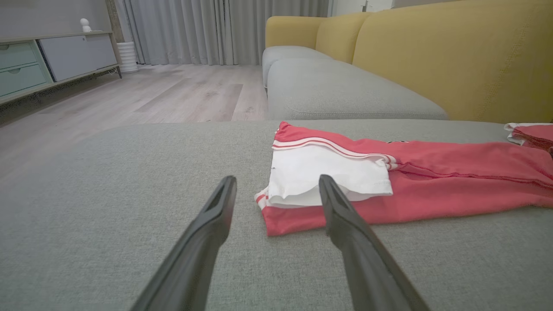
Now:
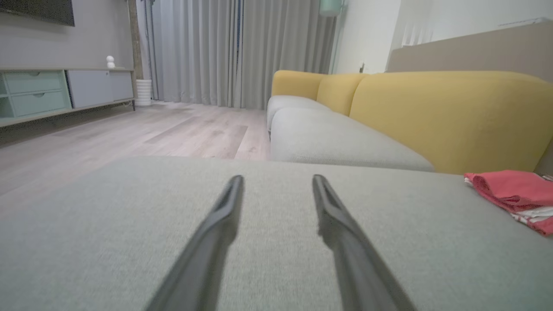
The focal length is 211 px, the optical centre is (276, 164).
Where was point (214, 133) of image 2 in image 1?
[207, 95]
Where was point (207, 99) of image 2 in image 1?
[196, 59]
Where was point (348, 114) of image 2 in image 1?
[351, 61]
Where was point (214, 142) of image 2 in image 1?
[208, 105]
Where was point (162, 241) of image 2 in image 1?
[137, 227]
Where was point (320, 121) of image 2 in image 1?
[320, 71]
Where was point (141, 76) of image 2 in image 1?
[122, 38]
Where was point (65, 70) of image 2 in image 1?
[36, 39]
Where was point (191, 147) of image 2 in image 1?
[184, 113]
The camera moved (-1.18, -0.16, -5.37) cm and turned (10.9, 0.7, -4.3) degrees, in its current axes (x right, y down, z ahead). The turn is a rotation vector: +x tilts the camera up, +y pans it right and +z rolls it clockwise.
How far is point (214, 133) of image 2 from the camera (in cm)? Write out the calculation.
In image 1: (207, 95)
Lens distortion: small
Corrected for the turn = (207, 95) rotated by (-10.9, -0.7, 4.3) degrees = (211, 132)
Disparity in x = 211 - 214 = -3 px, too small to triangulate
Estimated depth ≈ 204.4 cm
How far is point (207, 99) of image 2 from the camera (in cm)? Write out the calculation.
In image 1: (196, 59)
Lens distortion: small
Corrected for the turn = (196, 59) rotated by (-10.9, -0.7, 4.3) degrees = (205, 100)
Disparity in x = 205 - 207 = -2 px, too small to triangulate
Estimated depth ≈ 371.1 cm
